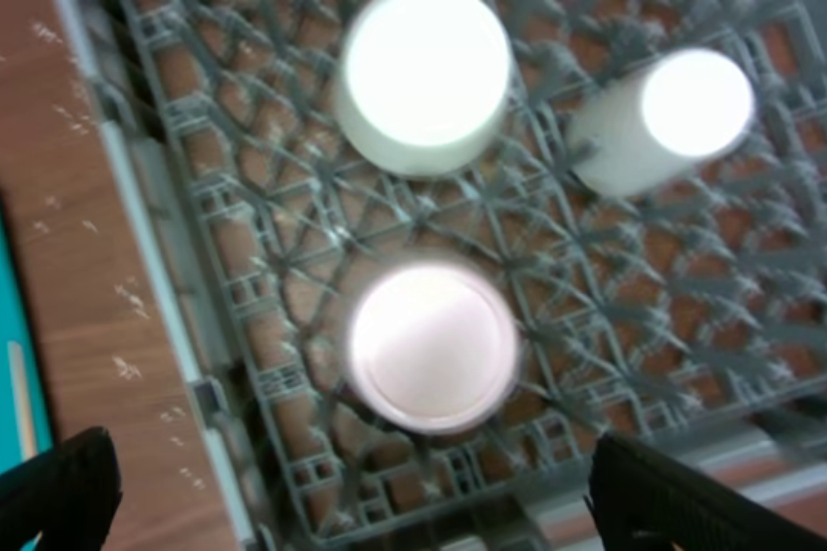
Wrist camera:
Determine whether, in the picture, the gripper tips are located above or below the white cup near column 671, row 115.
Below

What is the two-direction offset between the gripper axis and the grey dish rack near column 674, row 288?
Right 22.7 centimetres / down 8.4 centimetres

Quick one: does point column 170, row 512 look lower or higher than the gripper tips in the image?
Lower

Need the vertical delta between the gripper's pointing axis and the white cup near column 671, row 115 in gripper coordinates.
Up 4.0 centimetres

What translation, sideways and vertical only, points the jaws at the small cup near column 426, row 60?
Right 4.1 centimetres / up 6.4 centimetres

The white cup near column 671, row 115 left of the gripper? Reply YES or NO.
NO

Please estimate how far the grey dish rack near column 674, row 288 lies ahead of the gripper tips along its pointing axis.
Roughly 24.5 centimetres

